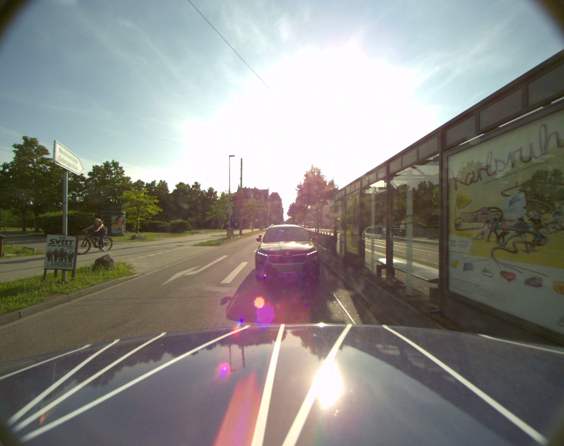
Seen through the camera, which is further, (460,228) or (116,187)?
(116,187)

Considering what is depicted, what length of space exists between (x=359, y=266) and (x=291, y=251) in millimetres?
1875

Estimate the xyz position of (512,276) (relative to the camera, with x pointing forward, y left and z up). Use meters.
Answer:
(1.78, -2.06, -0.46)

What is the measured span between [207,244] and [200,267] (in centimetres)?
791

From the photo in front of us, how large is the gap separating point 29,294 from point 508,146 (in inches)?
342

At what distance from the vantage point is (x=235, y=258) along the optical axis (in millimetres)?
10056

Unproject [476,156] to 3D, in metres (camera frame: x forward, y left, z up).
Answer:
(2.05, -2.01, 0.71)

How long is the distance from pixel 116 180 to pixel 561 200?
164ft

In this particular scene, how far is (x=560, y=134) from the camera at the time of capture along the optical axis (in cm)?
148

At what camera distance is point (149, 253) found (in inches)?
434

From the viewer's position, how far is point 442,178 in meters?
2.55

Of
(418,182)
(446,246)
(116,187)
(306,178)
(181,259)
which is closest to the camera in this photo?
(446,246)

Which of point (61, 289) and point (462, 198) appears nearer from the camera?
point (462, 198)

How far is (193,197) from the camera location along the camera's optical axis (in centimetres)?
5545

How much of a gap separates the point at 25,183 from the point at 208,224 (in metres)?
33.1

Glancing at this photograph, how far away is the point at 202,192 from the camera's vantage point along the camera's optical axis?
2218 inches

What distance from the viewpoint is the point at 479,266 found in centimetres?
207

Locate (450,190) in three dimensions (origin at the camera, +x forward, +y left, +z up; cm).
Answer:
(243, -205, 42)

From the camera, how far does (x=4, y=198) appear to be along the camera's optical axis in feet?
102

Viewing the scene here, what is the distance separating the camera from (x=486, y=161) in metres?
2.03

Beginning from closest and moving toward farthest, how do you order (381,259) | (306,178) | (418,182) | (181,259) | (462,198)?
(462,198) → (418,182) → (381,259) → (181,259) → (306,178)

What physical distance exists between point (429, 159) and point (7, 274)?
11377 mm

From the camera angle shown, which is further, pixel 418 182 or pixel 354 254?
pixel 354 254
